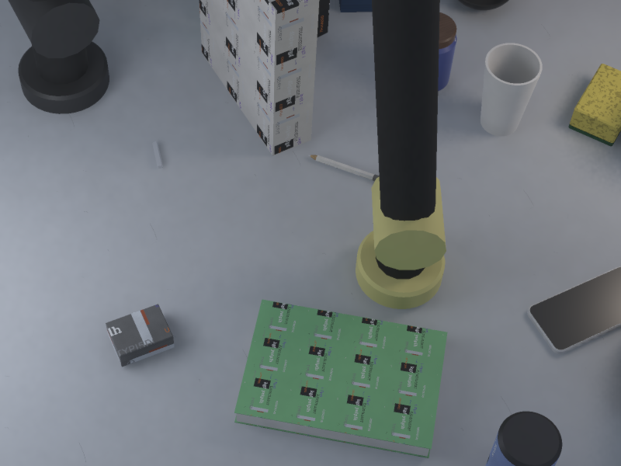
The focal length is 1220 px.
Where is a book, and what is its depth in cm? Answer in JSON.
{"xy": [342, 378], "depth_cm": 138.0}
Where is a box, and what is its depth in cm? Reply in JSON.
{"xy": [140, 335], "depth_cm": 140.0}
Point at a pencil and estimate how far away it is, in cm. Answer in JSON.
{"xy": [345, 167], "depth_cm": 157.5}
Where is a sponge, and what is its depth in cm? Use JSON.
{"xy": [600, 107], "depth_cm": 160.7}
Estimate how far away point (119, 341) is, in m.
1.39
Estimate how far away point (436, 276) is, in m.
1.45
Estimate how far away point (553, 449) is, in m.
1.23
